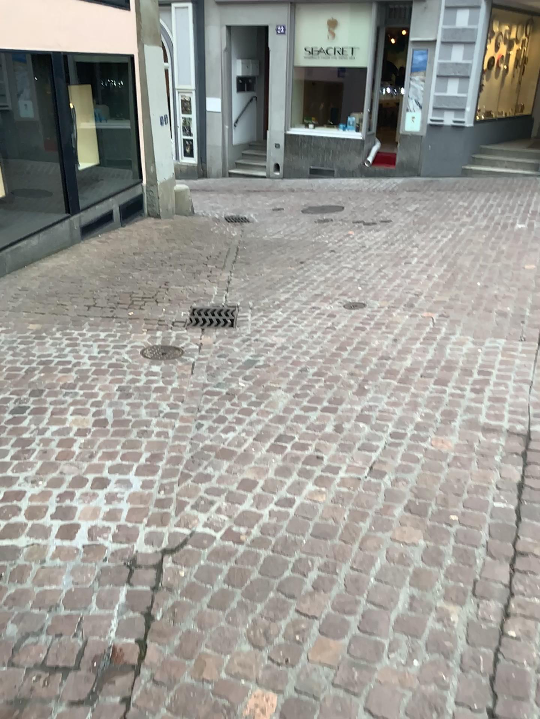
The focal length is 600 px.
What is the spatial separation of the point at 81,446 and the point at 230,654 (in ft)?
4.71

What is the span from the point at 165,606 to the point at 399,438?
4.62ft

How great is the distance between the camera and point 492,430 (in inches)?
115

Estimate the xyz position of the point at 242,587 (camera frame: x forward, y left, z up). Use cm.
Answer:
(205, 9, -81)

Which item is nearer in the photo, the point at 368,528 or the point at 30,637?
the point at 30,637

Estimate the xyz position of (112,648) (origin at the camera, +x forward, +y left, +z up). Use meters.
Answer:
(1.83, 0.48, -0.91)

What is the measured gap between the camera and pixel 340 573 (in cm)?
208

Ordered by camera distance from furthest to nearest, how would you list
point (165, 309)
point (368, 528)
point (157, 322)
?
point (165, 309)
point (157, 322)
point (368, 528)

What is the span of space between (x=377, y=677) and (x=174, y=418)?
5.83 feet

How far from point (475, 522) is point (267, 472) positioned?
0.90 m

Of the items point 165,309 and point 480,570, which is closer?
point 480,570

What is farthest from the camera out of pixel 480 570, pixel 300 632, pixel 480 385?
pixel 480 385

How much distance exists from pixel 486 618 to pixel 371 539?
489 millimetres

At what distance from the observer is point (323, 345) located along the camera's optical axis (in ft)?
13.5

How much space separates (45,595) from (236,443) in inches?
45.2

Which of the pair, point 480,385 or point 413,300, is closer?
point 480,385

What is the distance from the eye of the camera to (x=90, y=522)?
2.38 m

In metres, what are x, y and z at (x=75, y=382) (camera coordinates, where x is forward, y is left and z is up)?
(3.55, 1.14, -0.18)

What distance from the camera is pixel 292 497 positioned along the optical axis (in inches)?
98.7

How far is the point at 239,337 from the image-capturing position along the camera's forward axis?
4.33m

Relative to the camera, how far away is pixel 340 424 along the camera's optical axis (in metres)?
3.07

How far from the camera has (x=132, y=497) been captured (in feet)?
8.32

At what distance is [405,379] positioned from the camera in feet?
11.6
